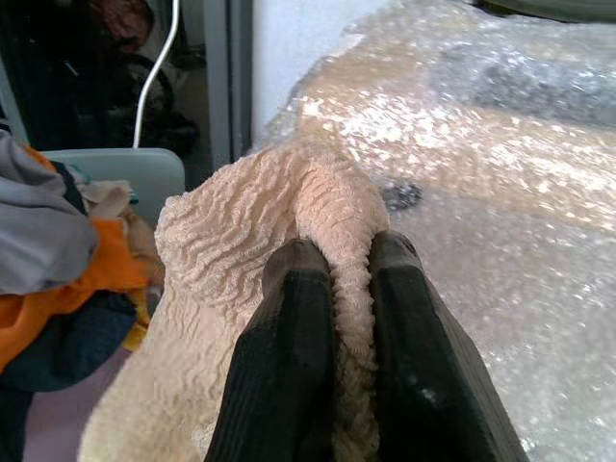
> Point column 43, row 324: more than 70 centimetres from the lens or not? Answer yes or no.
no
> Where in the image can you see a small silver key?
not in frame
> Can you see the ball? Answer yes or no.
no
> How do point column 356, row 179 and point column 184, row 306 compare, which is closer to the camera?
point column 356, row 179
> Estimate the camera's range to the cream towel seen at column 241, row 288.
10.6 centimetres
